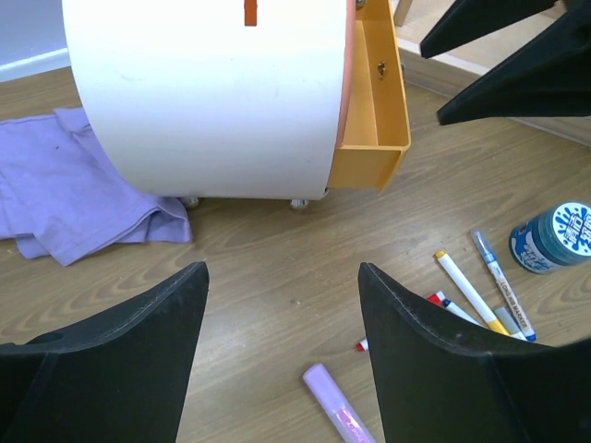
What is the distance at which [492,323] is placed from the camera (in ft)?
1.29

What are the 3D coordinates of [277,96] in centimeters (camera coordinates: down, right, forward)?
(-7.9, -1.2, 22.0)

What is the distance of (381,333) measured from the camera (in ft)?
0.37

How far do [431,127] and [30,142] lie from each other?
484 mm

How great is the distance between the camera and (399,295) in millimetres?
105

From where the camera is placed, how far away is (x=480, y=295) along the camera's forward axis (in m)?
0.41

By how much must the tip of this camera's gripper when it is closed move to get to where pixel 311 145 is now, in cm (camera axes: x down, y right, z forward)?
(-7.3, 1.6, 9.6)

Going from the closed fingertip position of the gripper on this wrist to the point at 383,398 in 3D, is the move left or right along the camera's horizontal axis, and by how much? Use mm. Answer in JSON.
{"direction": "right", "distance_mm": 33}

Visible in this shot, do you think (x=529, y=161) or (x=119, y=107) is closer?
(x=119, y=107)

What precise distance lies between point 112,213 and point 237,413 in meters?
0.24

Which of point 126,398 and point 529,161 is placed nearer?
point 126,398

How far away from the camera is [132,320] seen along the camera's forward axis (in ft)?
0.29

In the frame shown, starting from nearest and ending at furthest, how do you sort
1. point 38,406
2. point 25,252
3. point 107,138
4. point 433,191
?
point 38,406
point 107,138
point 25,252
point 433,191

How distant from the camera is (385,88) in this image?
1.060 ft

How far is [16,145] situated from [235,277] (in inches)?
10.98

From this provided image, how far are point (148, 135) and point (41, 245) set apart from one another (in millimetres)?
237

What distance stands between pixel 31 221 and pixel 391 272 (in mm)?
388

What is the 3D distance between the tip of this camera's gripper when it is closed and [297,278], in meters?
0.26

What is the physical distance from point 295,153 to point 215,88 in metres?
0.07

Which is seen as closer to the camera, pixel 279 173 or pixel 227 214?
pixel 279 173

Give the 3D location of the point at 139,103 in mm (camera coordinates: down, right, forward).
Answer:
(-75, -98, 222)

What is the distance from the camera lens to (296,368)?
368mm

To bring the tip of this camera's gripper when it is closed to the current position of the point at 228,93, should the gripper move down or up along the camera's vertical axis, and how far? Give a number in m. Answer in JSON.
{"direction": "up", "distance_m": 0.099}

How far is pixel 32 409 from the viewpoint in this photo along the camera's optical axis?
2.19 inches

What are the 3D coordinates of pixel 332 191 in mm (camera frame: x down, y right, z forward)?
(-42, 42, 441)

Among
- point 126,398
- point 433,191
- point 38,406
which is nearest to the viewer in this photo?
point 38,406

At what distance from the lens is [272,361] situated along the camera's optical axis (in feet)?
1.21
